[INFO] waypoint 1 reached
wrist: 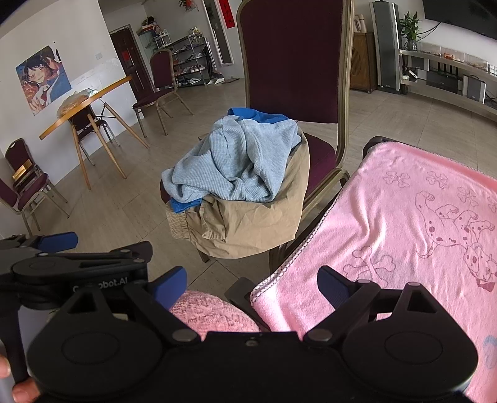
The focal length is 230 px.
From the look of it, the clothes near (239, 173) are 43 centimetres from the camera.
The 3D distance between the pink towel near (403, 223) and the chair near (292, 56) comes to 49 centimetres.
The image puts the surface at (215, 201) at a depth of 41 centimetres.
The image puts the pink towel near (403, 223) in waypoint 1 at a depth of 38 centimetres.
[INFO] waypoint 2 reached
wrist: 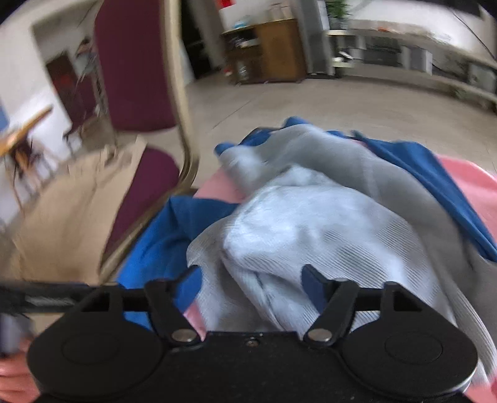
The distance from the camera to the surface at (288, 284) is 18 centimetres.
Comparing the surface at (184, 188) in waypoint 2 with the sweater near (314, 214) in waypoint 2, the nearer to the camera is the sweater near (314, 214) in waypoint 2.
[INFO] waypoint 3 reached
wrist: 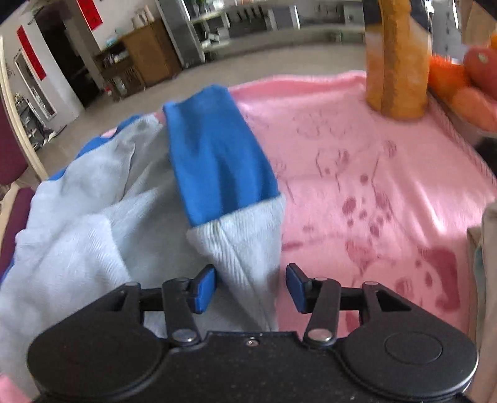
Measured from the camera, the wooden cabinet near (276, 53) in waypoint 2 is 168 centimetres away.
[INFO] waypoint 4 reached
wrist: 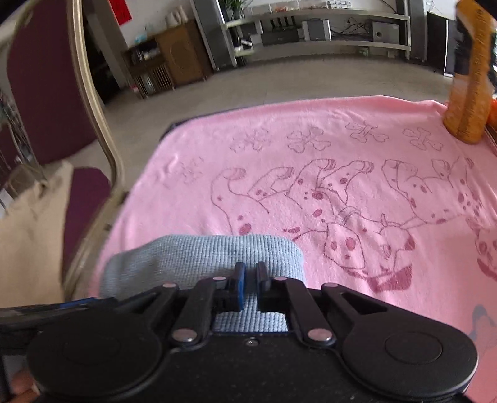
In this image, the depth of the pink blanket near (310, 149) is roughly 32 centimetres.
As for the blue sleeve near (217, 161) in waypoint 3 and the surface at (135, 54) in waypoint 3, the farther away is the surface at (135, 54) in waypoint 3.
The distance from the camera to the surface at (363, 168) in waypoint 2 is 23 centimetres.
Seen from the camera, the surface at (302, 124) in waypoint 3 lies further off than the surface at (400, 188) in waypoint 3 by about 8 centimetres.
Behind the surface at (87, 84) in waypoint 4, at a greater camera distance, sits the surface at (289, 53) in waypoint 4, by 146 centimetres.
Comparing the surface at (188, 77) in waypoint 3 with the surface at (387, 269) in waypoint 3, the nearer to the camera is the surface at (387, 269) in waypoint 3.
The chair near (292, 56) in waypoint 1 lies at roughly 50 centimetres from the camera.
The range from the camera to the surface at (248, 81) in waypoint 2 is 206 centimetres.
